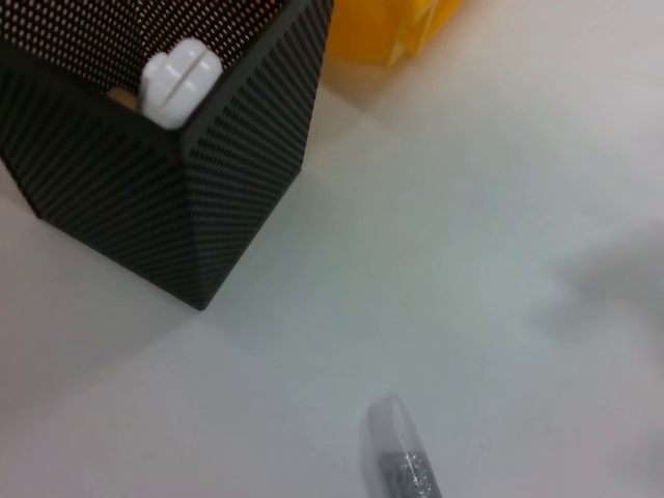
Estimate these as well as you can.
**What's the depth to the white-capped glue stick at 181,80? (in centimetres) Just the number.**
11.7

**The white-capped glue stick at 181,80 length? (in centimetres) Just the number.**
1.9

